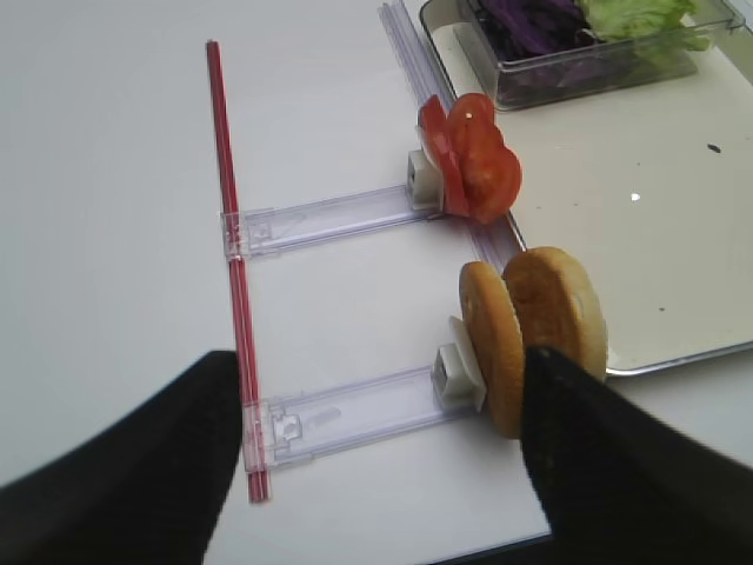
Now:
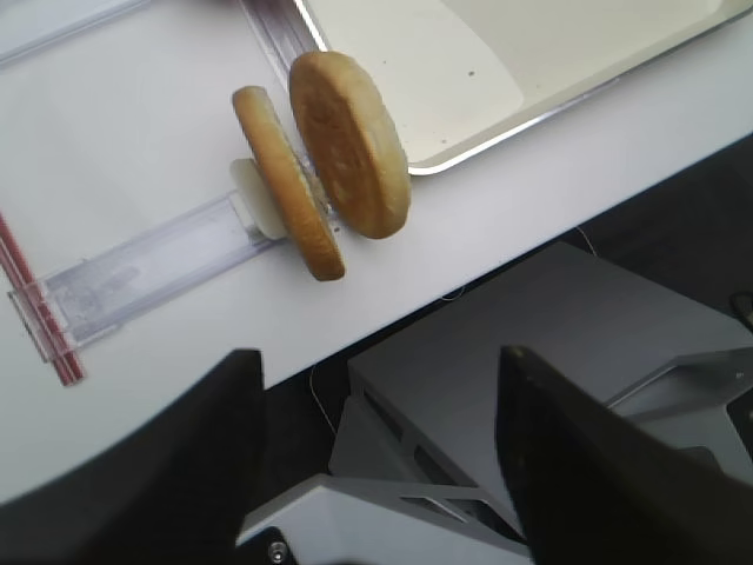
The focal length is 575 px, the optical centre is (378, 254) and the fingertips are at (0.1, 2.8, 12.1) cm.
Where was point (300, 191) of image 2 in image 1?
[513, 326]
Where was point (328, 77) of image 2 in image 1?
[544, 258]
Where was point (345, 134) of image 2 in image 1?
[551, 305]
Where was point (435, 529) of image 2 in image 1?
out of view
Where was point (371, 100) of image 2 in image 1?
[579, 275]
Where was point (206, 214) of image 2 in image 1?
[408, 378]
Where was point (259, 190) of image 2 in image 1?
[466, 345]
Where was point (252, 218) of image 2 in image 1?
[460, 365]
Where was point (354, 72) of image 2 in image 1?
[566, 256]
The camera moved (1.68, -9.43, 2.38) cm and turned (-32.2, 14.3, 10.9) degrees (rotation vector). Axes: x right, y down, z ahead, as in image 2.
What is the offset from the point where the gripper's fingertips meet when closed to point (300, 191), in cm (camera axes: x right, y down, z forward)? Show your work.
In image 1: (513, 326)
Lens distortion: small
Corrected for the turn = (513, 326) rotated by (32.2, -14.3, -10.9) degrees = (349, -28)
Shift in y = -28 − 191 = -219 px
Pixels from centre = -28 − 254 = -282 px
Depth = (focal length × move down − pixels from centre × move ahead) ÷ shift = (575 × (-9.43) − (-282) × 2.38) ÷ (-219) = (-5422.25 − (-671.16)) ÷ (-219) = -4751.09 ÷ (-219) = 21.7 cm
Right of the camera = (x − centre x) × depth ÷ focal length = (300 − 378) × 21.7 ÷ 575 = -2.9 cm
Down from the camera = (y − centre y) × depth ÷ focal length = (191 − 254) × 21.7 ÷ 575 = -2.4 cm
From the fingertips = (right, down, depth) − fingertips = (-2.9, -2.4, 21.7) − (0.1, 2.8, 12.1) = (-3.0, -5.2, 9.6) cm
Would closing now pinch that exact spot? no
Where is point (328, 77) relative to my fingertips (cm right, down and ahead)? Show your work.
In image 1: (544, 258)
Lens distortion: small
Corrected for the turn = (544, 258) rotated by (32.2, -14.3, -10.9) degrees = (372, -119)
Shift in y = -119 − 77 = -196 px
Pixels from centre = -119 − 254 = -373 px
Depth = (focal length × move down − pixels from centre × move ahead) ÷ shift = (575 × (-9.43) − (-373) × 2.38) ÷ (-196) = (-5422.25 − (-887.74)) ÷ (-196) = -4534.51 ÷ (-196) = 23.1 cm
Right of the camera = (x − centre x) × depth ÷ focal length = (328 − 378) × 23.1 ÷ 575 = -2.0 cm
Down from the camera = (y − centre y) × depth ÷ focal length = (77 − 254) × 23.1 ÷ 575 = -7.1 cm
From the fingertips = (right, down, depth) − fingertips = (-2.0, -7.1, 23.1) − (0.1, 2.8, 12.1) = (-2.1, -9.9, 11.0) cm
Would closing now pinch that exact spot? no
